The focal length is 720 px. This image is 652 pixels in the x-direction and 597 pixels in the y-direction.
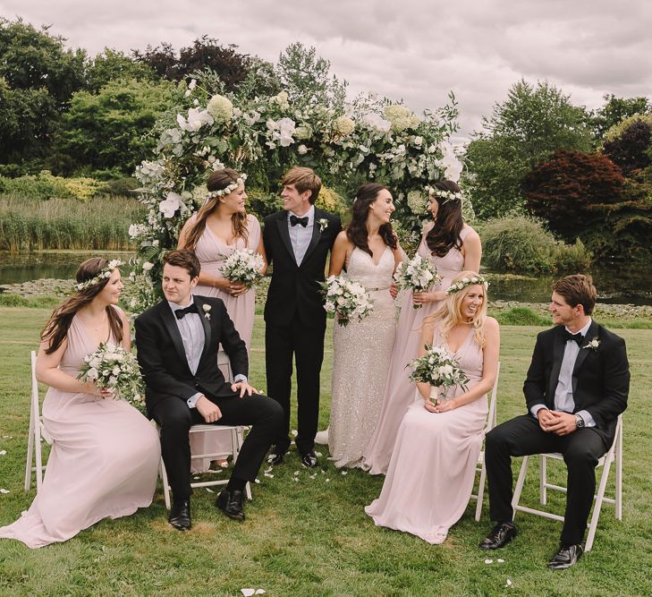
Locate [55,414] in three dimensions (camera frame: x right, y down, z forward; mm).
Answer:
(-1824, 785, 4852)

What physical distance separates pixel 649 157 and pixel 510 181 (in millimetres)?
7178

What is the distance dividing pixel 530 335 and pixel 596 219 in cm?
1925

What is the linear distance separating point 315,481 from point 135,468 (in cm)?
157

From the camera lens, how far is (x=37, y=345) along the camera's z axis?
10312 mm

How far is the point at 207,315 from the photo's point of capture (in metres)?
5.24

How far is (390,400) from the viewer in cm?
603

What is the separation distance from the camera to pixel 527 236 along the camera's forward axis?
85.7 ft

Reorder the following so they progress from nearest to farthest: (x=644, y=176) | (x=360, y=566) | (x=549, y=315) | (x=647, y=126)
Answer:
1. (x=360, y=566)
2. (x=549, y=315)
3. (x=644, y=176)
4. (x=647, y=126)

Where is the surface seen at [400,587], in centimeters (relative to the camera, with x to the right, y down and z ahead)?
(42, 162, 403)

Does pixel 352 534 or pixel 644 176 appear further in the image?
pixel 644 176

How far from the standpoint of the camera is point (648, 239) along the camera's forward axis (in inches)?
1172

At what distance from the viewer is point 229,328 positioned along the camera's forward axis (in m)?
5.41

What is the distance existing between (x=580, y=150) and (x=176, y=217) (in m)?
32.8

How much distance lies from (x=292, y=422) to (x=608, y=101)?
4501 cm

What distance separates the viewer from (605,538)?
4707 mm

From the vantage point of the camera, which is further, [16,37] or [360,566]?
[16,37]

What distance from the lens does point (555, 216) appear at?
3006cm

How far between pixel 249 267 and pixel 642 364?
6.97 meters

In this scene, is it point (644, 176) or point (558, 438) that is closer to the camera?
point (558, 438)

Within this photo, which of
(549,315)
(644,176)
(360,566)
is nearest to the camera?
(360,566)

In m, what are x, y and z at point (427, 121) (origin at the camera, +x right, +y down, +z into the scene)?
(0.96, -1.68, 6.81)

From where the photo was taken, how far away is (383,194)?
19.2ft
